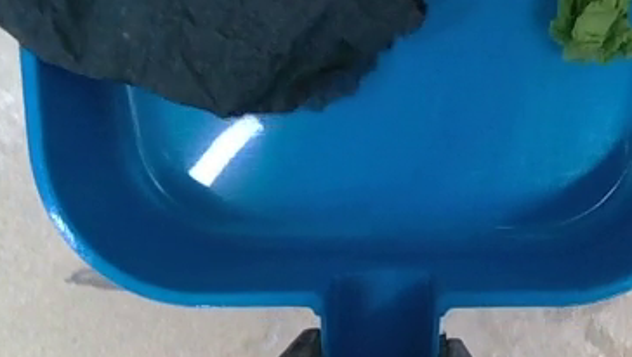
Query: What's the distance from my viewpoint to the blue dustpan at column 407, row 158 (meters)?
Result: About 0.147m from the camera.
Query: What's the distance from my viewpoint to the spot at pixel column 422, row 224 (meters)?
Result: About 0.148m from the camera.
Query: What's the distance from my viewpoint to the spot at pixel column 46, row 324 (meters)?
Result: About 0.187m from the camera.
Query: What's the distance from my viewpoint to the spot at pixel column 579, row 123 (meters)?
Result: About 0.141m from the camera.
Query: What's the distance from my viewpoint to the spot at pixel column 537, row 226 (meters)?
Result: About 0.145m from the camera.
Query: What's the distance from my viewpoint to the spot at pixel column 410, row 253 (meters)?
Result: About 0.147m from the camera.
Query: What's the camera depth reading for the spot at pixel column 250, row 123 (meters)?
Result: 0.149m, roughly.
